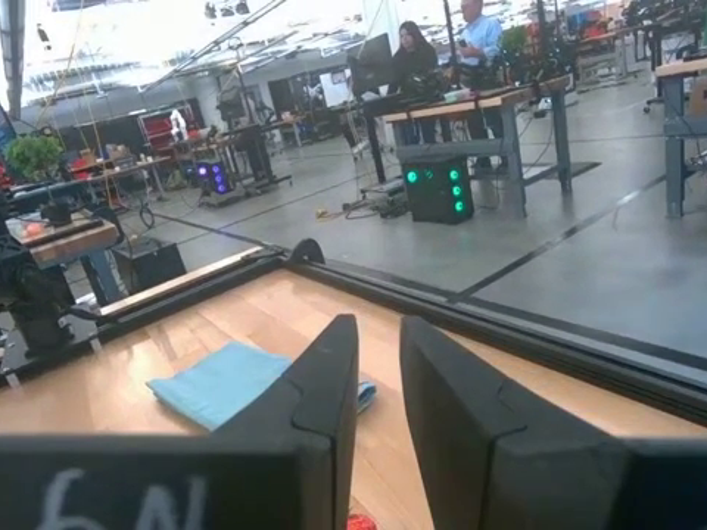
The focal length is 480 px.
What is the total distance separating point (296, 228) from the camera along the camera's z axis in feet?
13.66

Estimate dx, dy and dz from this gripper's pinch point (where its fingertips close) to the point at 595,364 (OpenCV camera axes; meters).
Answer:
(0.177, 0.057, 0.256)

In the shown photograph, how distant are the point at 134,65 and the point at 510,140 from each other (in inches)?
143.98

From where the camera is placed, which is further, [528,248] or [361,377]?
[528,248]

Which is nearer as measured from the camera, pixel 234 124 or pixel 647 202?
pixel 647 202

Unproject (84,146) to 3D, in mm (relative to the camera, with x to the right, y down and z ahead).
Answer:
(-2673, -1180, 4610)

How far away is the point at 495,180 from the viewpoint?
3.73 metres

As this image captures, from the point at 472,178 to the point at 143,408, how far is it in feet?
11.26

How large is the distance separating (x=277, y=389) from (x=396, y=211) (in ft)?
13.74

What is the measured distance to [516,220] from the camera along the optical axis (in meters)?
3.37

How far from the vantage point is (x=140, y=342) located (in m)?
0.65

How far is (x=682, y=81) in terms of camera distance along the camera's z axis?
9.202 ft

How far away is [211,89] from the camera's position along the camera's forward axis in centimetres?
488.9

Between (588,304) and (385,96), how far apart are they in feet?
7.28

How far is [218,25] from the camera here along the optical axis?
4.72 meters

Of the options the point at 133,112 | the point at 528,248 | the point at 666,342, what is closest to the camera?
the point at 666,342

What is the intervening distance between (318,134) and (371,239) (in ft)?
6.27

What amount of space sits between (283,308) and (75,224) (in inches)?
70.49

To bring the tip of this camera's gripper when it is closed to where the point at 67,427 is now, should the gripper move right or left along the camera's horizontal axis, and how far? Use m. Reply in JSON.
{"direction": "left", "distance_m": 0.306}

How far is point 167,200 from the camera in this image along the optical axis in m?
5.07

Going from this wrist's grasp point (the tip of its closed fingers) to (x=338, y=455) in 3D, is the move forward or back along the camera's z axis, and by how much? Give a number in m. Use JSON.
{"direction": "back", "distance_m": 0.047}

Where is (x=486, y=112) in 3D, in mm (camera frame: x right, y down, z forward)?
(946, -1086, 3411)

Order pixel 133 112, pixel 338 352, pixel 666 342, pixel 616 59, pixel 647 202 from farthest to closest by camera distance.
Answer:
pixel 133 112 > pixel 616 59 > pixel 647 202 > pixel 666 342 > pixel 338 352

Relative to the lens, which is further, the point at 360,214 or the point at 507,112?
the point at 360,214

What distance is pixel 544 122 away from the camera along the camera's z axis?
153.11 inches

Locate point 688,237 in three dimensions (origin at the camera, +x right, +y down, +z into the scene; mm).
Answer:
(1735, -142, 2508)

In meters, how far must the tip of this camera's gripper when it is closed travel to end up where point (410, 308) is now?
0.44
